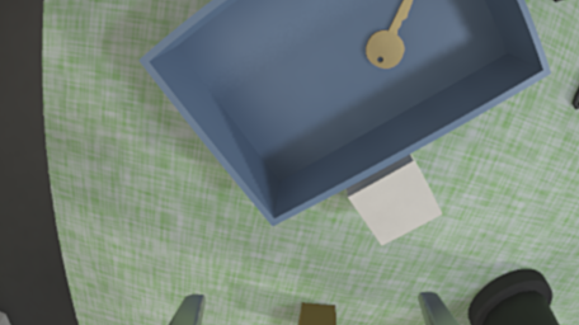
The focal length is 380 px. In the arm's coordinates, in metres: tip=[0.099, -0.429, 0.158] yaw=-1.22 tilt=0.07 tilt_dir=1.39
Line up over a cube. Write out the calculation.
Cube: pixel (394, 199)
Spot straight below the gripper: (313, 130)
Error right in the picture ≈ 0.051 m
Error up in the picture ≈ -0.025 m
Picture right, in the arm's axes = (cos(yaw), sin(yaw)) = (cos(-1.22), sin(-1.22)) = (0.344, -0.939)
Picture up, in the arm's axes = (-sin(yaw), cos(yaw)) = (0.939, 0.344)
Move = error right × picture right + error up × picture up = 0.051 × (0.344, -0.939) + (-0.025) × (0.939, 0.344) = (-0.006, -0.056) m
New position = tip + move = (0.099, -0.429) + (-0.006, -0.056) = (0.093, -0.485) m
Length of the move = √((-0.006)² + (-0.056)²) = 0.056 m
Lined up before the move (within 0.02 m)? 0.056 ≥ 0.02, so no
